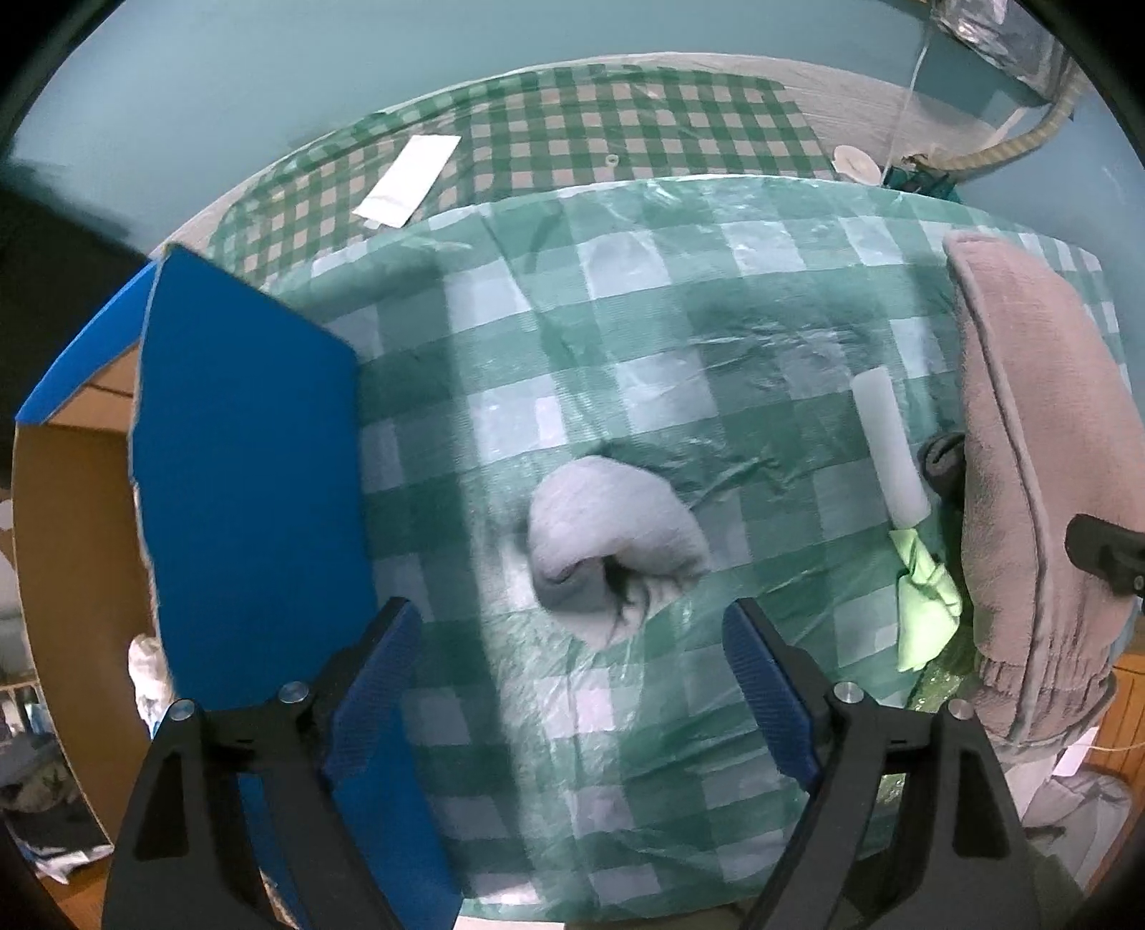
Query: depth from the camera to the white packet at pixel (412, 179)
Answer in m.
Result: It's roughly 0.54 m from the lens.
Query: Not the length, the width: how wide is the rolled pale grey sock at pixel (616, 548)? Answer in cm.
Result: Approximately 5 cm.
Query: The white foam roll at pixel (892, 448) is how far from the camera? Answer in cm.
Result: That's 15 cm.
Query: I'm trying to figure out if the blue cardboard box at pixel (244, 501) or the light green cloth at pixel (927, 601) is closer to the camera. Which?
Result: That would be the blue cardboard box.
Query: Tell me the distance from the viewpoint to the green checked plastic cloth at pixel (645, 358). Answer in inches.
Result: It's roughly 7 in from the lens.
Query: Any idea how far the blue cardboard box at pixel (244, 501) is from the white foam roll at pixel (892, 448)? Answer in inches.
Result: Best guess: 9 in.
